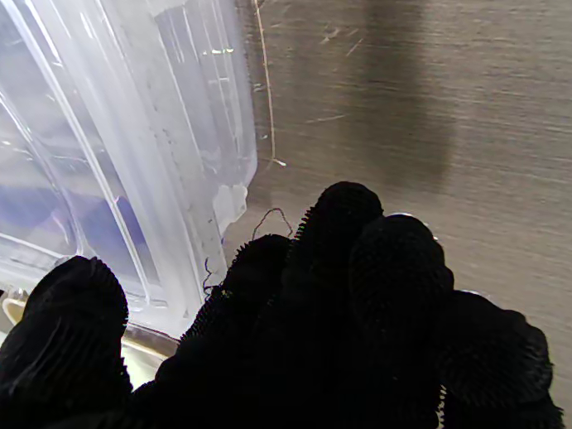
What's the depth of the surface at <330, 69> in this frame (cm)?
around 15.1cm
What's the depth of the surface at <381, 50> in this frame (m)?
around 0.142m
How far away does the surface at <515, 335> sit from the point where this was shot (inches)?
around 4.0in
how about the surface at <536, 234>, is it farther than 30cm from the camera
no
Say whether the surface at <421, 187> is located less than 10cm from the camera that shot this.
no
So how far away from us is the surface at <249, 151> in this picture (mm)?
around 170mm
